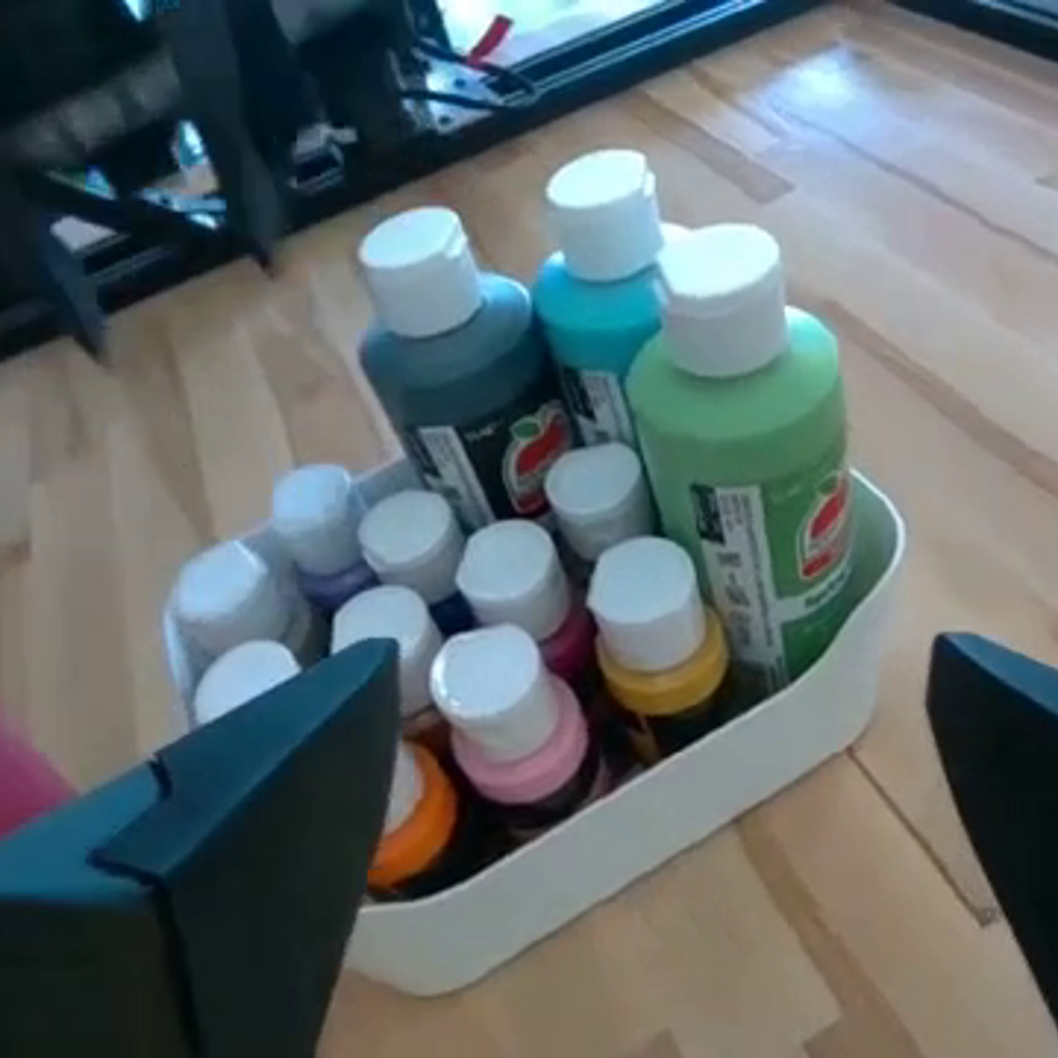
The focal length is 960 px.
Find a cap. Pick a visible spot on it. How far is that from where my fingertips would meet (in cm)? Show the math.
Where the fingertips would meet: pixel (691, 684), depth ≈ 10.9 cm
Cap: pixel (415, 251), depth ≈ 23.7 cm
Ahead = object depth - fingertip depth = 23.7 - 10.9 = 12.8 cm
Right of the fingertips ≈ -5.6 cm
Down from the fingertips ≈ -8.5 cm
Straight-line distance = √(ahead² + right² + down²) = √(12.8² + (-5.6)² + (-8.5)²) = 16.4 cm
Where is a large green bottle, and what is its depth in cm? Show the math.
Pixel: (736, 380)
Edges: (647, 470), (845, 447)
Span in the image = √((845 - 647)² + (470 - 447)²) = 199 px
Actual span ≈ 4.6 cm
Distance = focal length · actual span / span in the image = 960 · 4.6 / 199 = 22.2 cm
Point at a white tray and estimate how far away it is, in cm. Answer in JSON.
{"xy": [436, 941], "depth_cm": 25.2}
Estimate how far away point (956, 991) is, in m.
0.25
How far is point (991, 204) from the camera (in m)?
0.48
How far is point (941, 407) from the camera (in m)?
0.39
